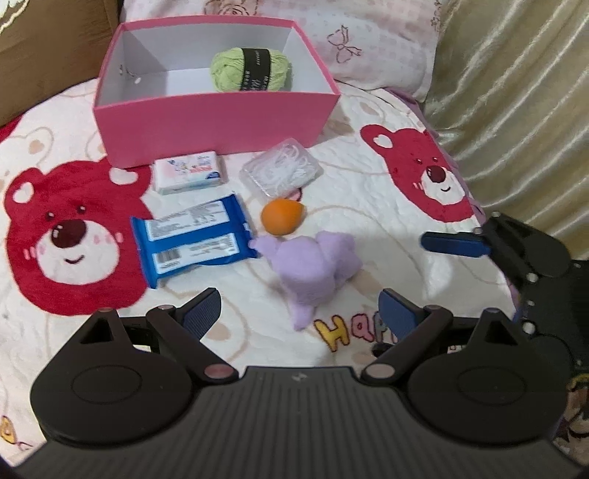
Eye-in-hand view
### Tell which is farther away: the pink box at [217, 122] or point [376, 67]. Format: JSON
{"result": "point [376, 67]"}

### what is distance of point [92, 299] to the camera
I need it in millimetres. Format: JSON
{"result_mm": 222}

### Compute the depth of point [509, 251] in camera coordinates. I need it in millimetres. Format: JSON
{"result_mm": 148}

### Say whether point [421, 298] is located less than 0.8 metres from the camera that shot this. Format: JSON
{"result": true}

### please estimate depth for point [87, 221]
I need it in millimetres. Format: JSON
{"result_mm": 254}

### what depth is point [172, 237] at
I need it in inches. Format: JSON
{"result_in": 10.4}

